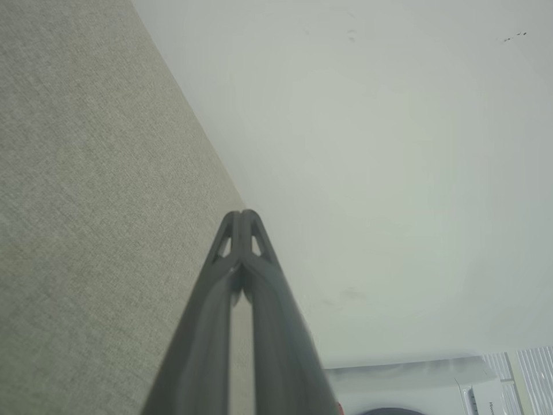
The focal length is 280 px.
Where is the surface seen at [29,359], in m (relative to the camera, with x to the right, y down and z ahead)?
(-0.117, 0.072, 0.123)

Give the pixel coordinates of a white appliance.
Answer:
(423, 386)

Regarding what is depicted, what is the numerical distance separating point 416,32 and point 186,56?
0.400 metres

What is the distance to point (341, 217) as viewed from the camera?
0.728 m

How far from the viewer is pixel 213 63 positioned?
502mm

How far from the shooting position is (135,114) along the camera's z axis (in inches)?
9.56

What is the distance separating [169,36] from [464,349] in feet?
4.562

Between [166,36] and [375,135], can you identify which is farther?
[375,135]

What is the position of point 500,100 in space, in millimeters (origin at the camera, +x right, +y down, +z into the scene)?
(425, -204, 548)

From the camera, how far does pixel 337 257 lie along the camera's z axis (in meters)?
0.816

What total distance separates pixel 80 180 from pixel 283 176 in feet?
1.659

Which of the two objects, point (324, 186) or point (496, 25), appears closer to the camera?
point (496, 25)

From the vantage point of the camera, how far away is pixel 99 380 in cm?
15.3

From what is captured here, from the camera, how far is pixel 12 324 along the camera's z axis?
0.119 metres

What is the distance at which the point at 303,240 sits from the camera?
0.776 meters

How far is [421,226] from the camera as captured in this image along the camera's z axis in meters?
0.749

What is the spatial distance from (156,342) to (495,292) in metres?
1.040

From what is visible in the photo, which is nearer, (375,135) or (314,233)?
(375,135)
